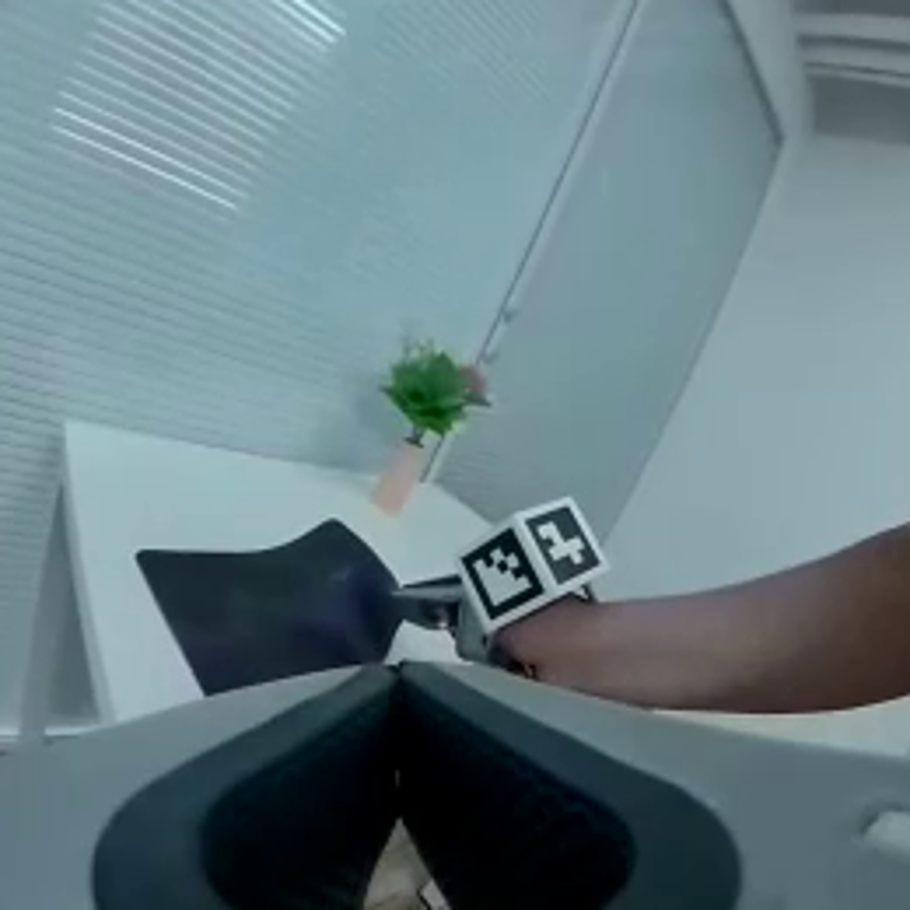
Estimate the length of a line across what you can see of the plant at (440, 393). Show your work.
True span ≈ 16.9 cm
Opposite edges: (413, 343), (458, 426)
Span in pixels = √((458 - 413)² + (426 - 343)²) = 94 px
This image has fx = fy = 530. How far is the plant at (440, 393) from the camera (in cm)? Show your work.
Depth = focal length × true span / span in pixels = 530 × 16.9 / 94 = 95.3 cm
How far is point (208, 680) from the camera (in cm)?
38.5
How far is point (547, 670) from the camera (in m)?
0.353
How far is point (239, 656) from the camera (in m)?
0.430
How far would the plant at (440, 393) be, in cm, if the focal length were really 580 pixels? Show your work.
Depth = focal length × true span / span in pixels = 580 × 16.9 / 94 = 104.3 cm
